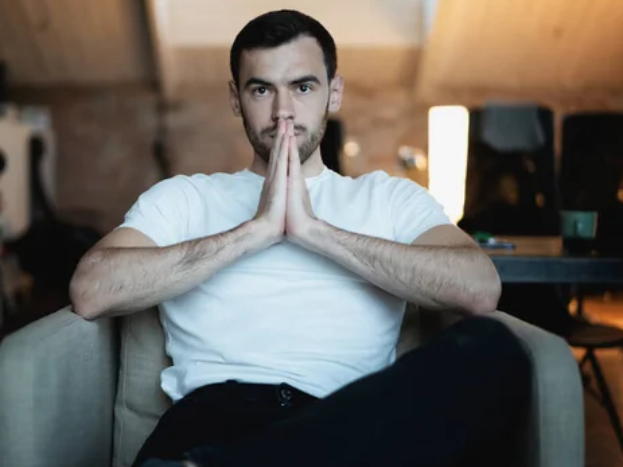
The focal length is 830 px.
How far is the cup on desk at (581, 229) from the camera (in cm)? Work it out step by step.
Edge pixels: (579, 210), (579, 253)
Real span: about 11.0 cm
Span in pixels = 253 - 210 = 43 px
Depth = focal length * real span / span in pixels = 830 * 11.0 / 43 = 212.3 cm
